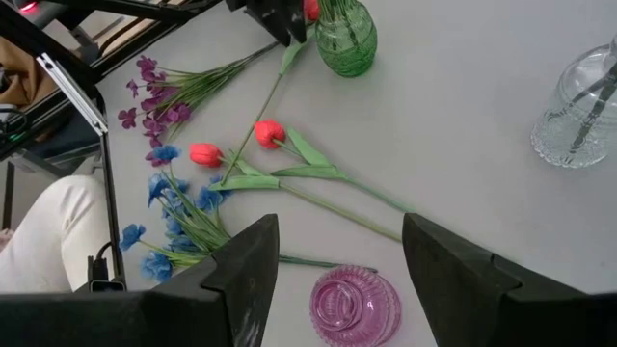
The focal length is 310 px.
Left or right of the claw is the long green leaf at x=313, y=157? It's left for the long green leaf at x=313, y=157.
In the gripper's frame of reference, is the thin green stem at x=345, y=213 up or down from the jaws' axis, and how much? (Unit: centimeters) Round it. The up/down offset of the thin green stem at x=345, y=213 from the tool axis, in the gripper's own frame, is 11 centimeters down.
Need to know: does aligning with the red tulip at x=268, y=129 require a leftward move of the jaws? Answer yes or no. yes
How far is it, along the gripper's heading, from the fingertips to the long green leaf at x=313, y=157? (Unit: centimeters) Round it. 26 centimeters or so.
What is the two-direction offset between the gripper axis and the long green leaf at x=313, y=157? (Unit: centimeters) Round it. Go 1 centimeter to the left and 6 centimeters down.
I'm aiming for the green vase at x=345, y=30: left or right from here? Right for the green vase at x=345, y=30.
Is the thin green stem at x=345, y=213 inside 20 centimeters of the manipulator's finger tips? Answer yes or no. no
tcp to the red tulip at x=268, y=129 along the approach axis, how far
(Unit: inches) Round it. 12 inches or so.
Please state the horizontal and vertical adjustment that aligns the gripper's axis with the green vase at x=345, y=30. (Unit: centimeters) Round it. The in-plane displacement from the gripper axis to the green vase at x=345, y=30 amounts to 3 centimeters right and 9 centimeters up.
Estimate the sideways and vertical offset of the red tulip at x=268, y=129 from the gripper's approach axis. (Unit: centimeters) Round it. To center the red tulip at x=268, y=129 on the tool axis, the gripper moves 7 centimeters left and 3 centimeters down.
